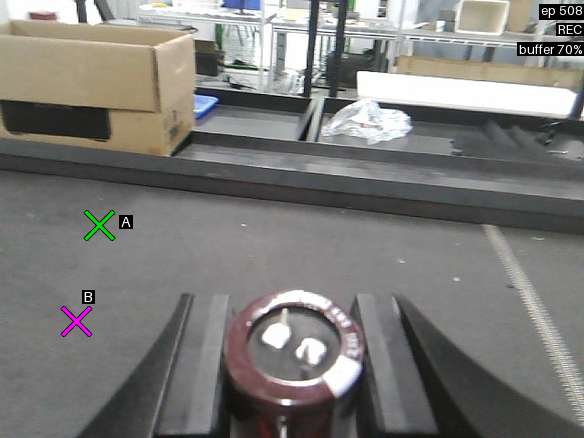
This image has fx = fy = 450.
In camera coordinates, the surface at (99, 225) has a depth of 0.852 meters.
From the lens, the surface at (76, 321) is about 0.632 meters away.
